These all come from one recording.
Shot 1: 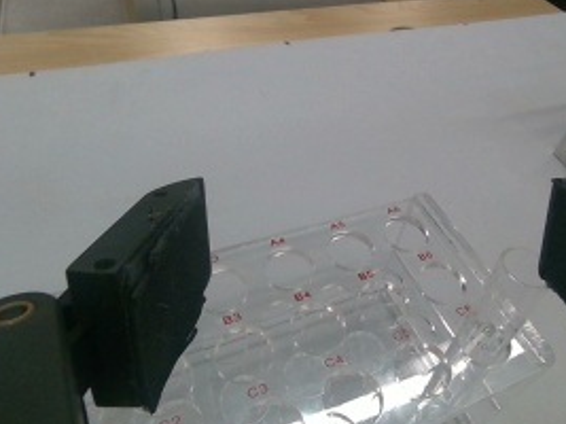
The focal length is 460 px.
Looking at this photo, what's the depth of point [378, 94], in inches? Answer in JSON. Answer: {"estimate_in": 14.0}
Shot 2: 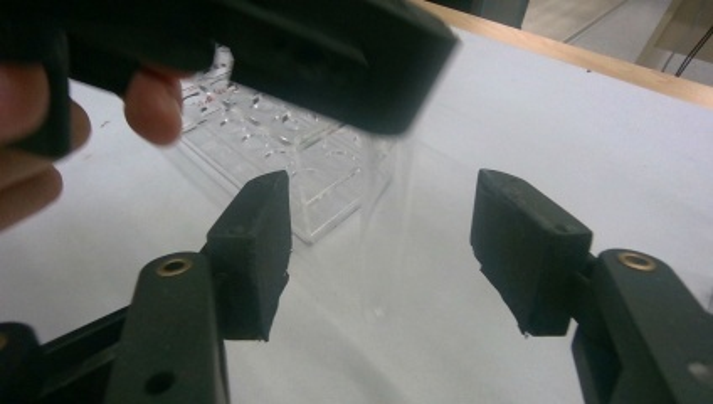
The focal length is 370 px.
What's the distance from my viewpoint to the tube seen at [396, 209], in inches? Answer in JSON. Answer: {"estimate_in": 9.1}
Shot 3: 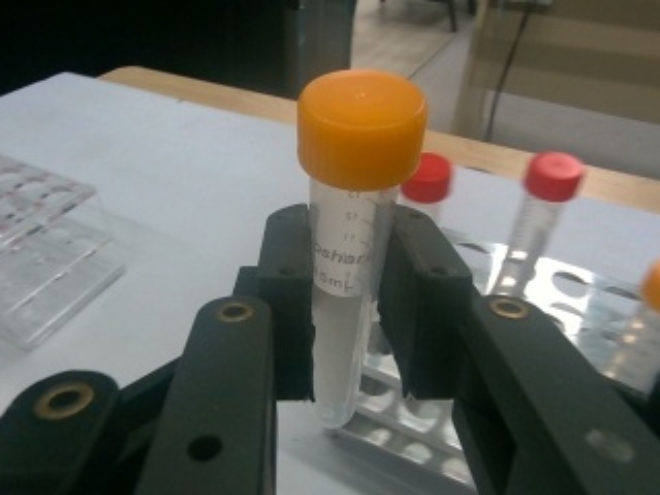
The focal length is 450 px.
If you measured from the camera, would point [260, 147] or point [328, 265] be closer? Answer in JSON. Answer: {"estimate": "point [328, 265]"}
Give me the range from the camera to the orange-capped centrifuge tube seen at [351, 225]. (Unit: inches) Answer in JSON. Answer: {"estimate_in": 3.2}
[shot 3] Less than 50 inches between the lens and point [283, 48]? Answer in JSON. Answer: {"estimate": false}
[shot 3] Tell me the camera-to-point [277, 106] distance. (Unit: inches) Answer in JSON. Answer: {"estimate_in": 22.3}
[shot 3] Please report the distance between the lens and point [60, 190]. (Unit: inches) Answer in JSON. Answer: {"estimate_in": 10.6}
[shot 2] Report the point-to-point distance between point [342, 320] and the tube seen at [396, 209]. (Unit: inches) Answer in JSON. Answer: {"estimate_in": 3.2}
